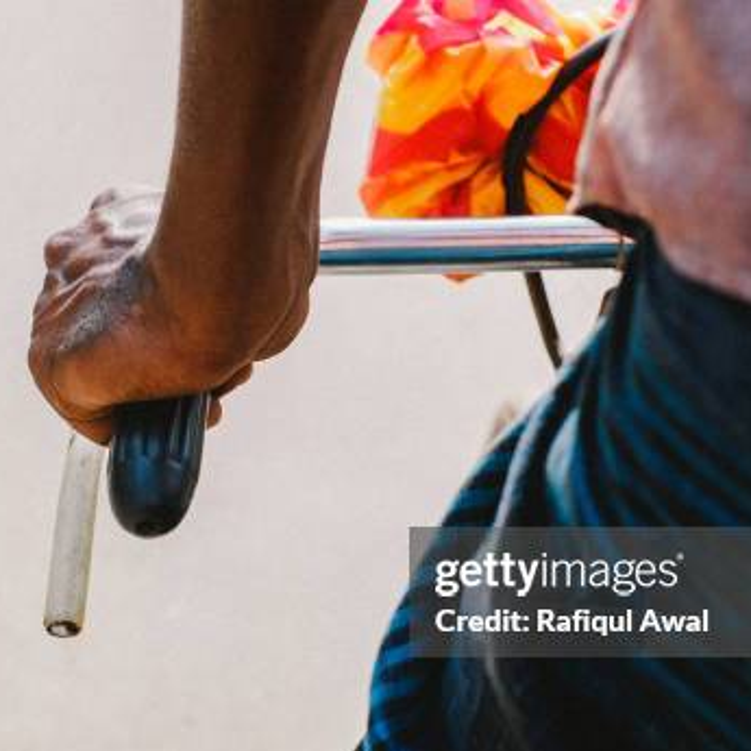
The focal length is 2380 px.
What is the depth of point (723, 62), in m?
0.631
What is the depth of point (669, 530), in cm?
70.1
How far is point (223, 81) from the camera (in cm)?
76.2
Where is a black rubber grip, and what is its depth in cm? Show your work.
Position in the image: (155, 462)
Edges: (136, 534), (175, 399)
Size in pixels = √((175 - 136)² + (534 - 399)²) = 141 px
Physical size ≈ 5.2 cm
Depth = focal length × physical size / size in pixels = 2380 × 5.2 / 141 = 87.8 cm
